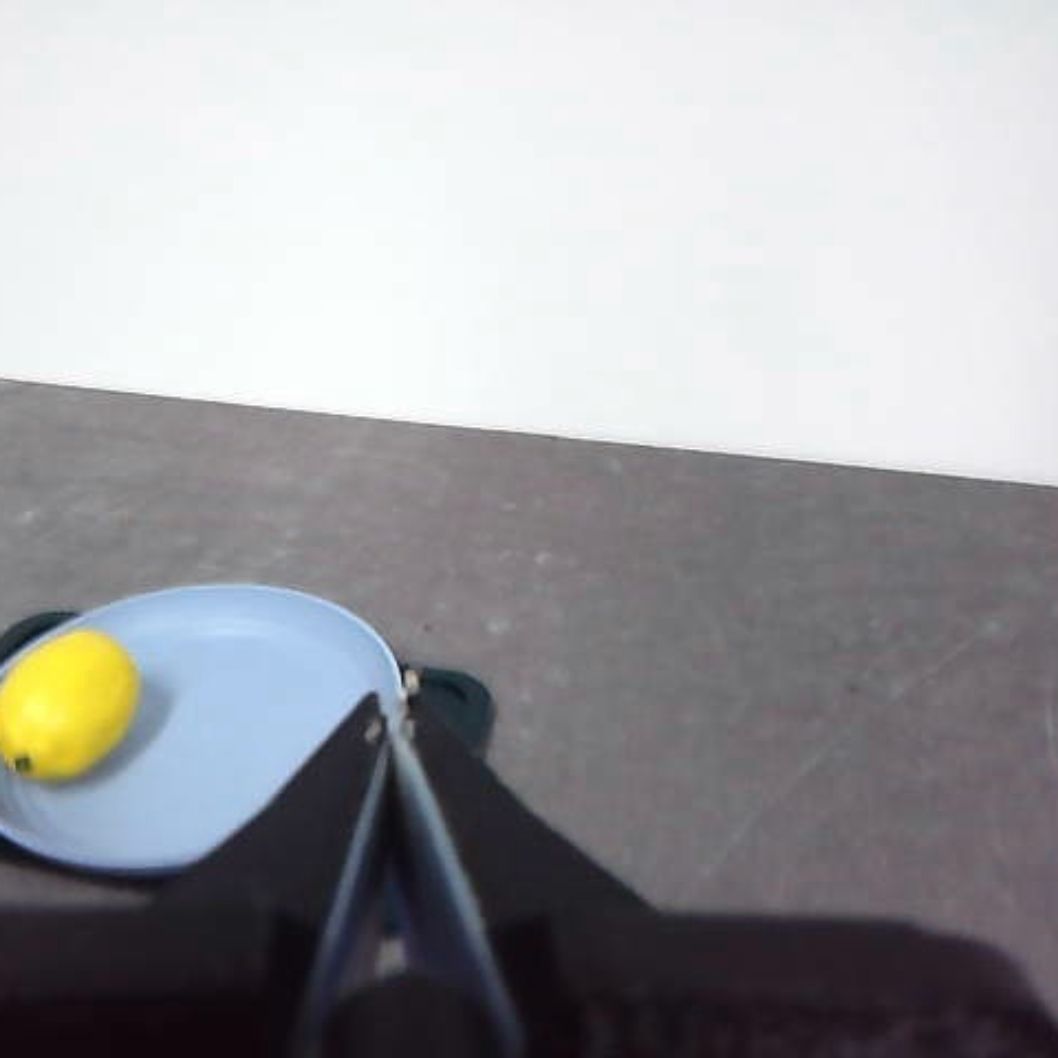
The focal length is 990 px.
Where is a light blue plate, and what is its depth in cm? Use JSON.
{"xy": [254, 671], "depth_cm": 50.6}
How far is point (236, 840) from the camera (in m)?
0.090
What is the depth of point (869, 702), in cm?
50.6
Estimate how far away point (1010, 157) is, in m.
0.627
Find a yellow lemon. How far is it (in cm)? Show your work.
Pixel: (62, 706)
Edges: (6, 764), (121, 649)
Apparent size = √((121 − 6)² + (764 − 649)²) = 163 px
Actual size ≈ 6.8 cm
Depth = focal length × actual size / apparent size = 990 × 6.8 / 163 = 41.3 cm
